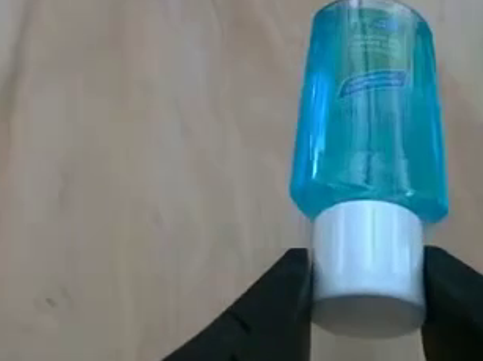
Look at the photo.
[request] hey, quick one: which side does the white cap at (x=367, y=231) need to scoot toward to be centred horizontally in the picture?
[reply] left
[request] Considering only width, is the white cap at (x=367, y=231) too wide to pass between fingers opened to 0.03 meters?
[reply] nope
